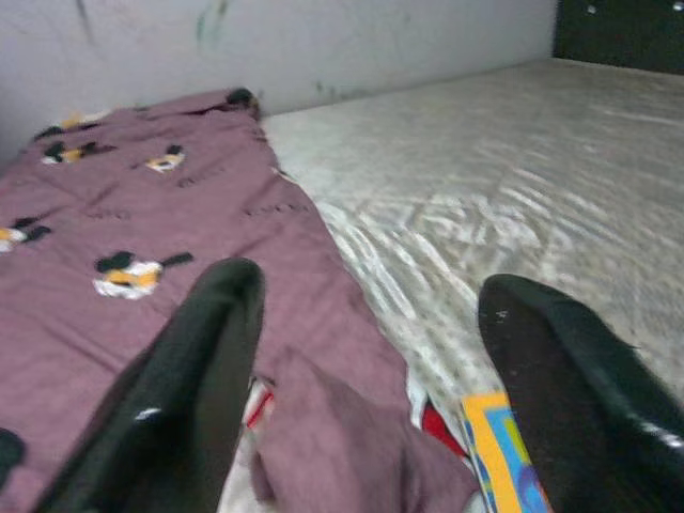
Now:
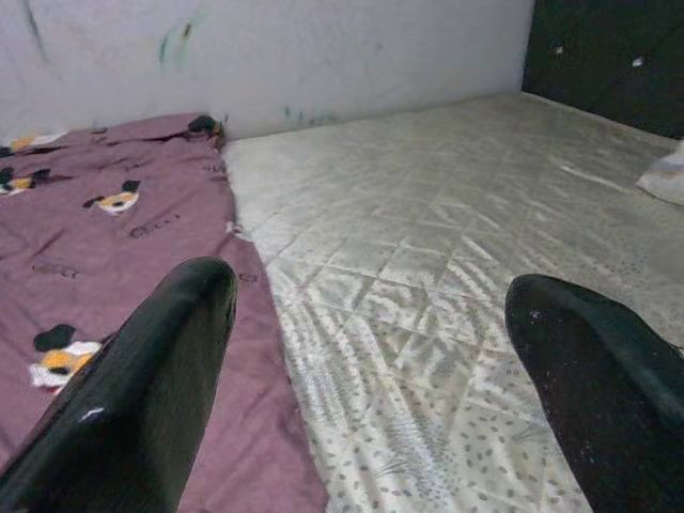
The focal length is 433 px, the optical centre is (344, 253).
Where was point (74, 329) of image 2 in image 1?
[133, 254]
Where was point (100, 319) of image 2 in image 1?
[158, 246]
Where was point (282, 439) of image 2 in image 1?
[355, 315]
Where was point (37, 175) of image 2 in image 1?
[86, 147]
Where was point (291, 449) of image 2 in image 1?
[364, 324]
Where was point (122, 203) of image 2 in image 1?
[168, 163]
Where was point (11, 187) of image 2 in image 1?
[61, 158]
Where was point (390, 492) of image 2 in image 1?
[471, 364]
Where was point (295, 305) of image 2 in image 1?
[348, 228]
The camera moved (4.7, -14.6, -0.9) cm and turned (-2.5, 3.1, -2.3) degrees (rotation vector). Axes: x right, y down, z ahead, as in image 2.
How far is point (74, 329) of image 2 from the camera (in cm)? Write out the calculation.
In image 1: (133, 254)
Lens distortion: small
With the camera's turn undone = (133, 254) rotated by (2.5, -3.1, 2.3) degrees = (103, 226)
Disparity in y = 226 - 329 = -103 px
Pixels from centre = 226 - 253 = -27 px
Depth = (focal length · move down - pixels from centre · move ahead) / disparity = (433 · (-14.6) - (-27) · (-0.9)) / (-103) = (-6321.8 - 24.3) / (-103) = -6346.1 / (-103) = 61.6 cm
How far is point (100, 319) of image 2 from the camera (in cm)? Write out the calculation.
In image 1: (158, 246)
Lens distortion: small
With the camera's turn undone = (158, 246) rotated by (2.5, -3.1, 2.3) degrees = (130, 219)
Disparity in y = 219 - 319 = -100 px
Pixels from centre = 219 - 253 = -34 px
Depth = (focal length · move down - pixels from centre · move ahead) / disparity = (433 · (-14.6) - (-34) · (-0.9)) / (-100) = (-6321.8 - 30.6) / (-100) = -6352.4 / (-100) = 63.5 cm
